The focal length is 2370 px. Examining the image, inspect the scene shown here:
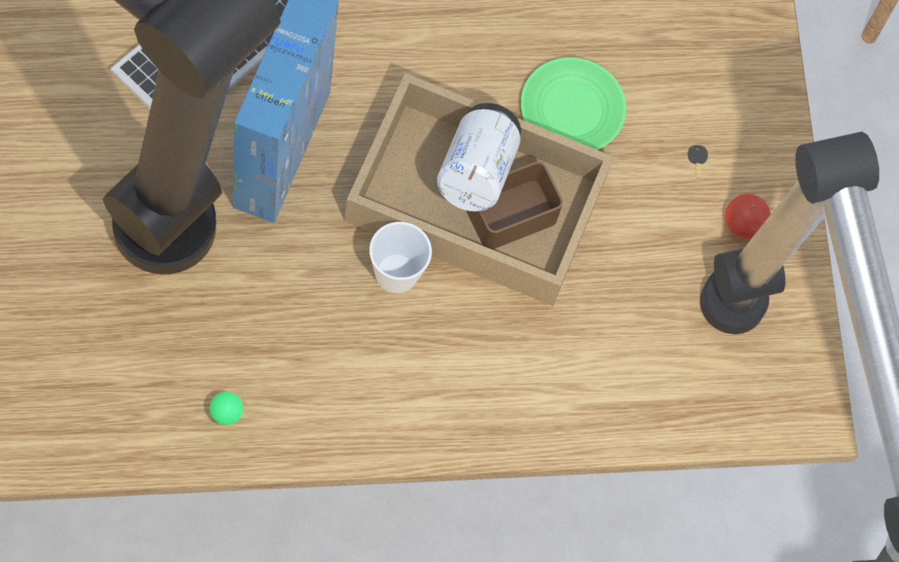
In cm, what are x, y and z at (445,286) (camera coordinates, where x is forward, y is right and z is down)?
(313.8, -0.5, 0.8)

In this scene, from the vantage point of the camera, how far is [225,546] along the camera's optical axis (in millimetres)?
3778

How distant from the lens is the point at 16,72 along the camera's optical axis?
3194 millimetres

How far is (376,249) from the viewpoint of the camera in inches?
121.70

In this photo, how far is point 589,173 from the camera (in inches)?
125.56

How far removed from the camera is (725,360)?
10.287 feet

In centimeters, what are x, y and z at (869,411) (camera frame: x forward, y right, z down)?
(395.6, 70.0, 21.7)

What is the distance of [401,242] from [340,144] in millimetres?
178

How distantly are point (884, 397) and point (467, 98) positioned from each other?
2.538ft

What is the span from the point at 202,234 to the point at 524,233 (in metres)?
0.426

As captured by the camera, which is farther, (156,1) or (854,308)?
(854,308)

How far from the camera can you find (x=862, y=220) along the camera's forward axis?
2636 millimetres

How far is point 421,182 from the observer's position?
10.450 ft

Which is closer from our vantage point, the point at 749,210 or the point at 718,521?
the point at 749,210

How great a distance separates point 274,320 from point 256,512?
2.547ft

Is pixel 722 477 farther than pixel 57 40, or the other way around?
pixel 722 477

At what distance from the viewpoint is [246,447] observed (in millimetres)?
3036
